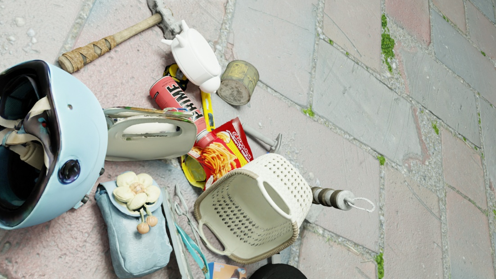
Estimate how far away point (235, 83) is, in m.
1.006
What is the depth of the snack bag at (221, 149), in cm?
97.6
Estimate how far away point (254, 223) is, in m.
0.993
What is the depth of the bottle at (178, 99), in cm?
91.7
